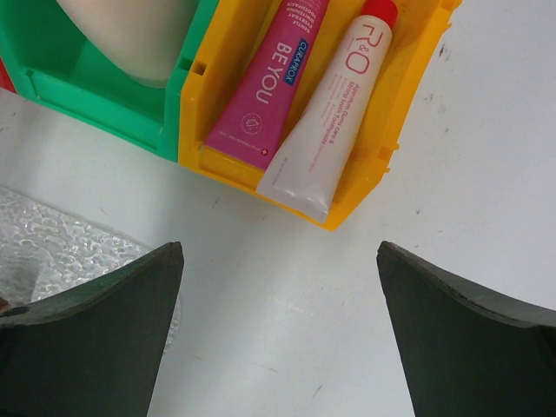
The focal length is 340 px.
What's the depth to the yellow bin near (195,122)? 19.9 cm
What's the depth to point (335,344)? 27.8 cm
From where this photo was taken, how far away is the magenta toothpaste near (261,87)? 21.8 cm
Estimate the distance from the camera to the white tube near (326,122). 21.6 cm
How far does the camera sit from point (343,182)? 22.2 cm
For this image, is the camera closer to point (299,15) or not, when compared with point (517,345)? Write 1 for yes and 0 for no. 0
